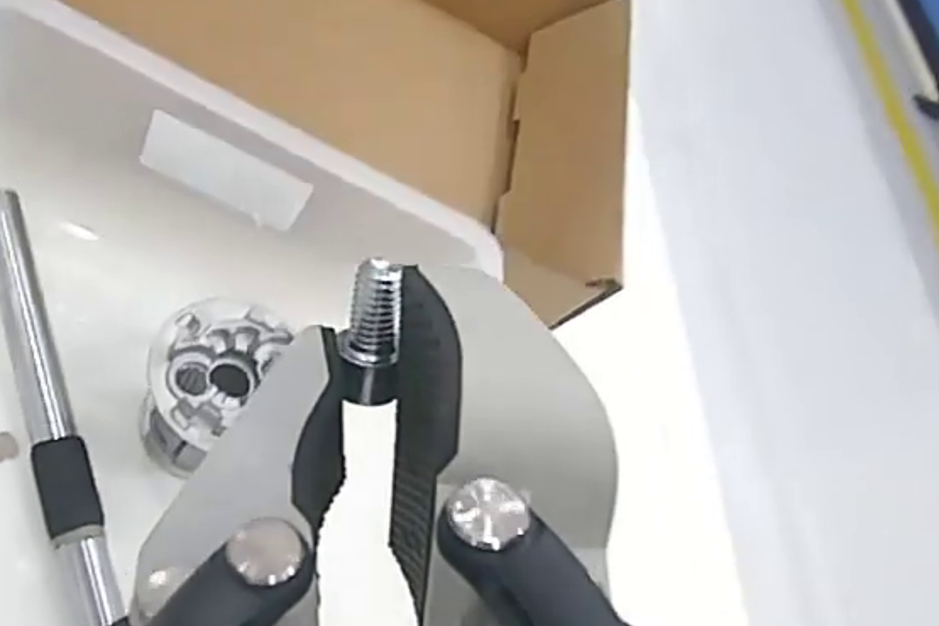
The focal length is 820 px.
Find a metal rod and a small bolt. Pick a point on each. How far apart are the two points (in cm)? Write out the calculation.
Metal rod: at (26, 347), depth ≈ 28.7 cm
Small bolt: at (369, 322), depth ≈ 11.8 cm
Gap across the image ≈ 13.0 cm
Depth gap = 28.7 - 11.8 = 16.9 cm
Distance = sqrt(gap across the image^2 + depth gap^2) = sqrt(13.0^2 + 16.9^2) = 21.3 cm
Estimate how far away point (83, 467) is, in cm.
26.2
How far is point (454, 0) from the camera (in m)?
0.518
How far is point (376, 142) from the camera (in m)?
0.417
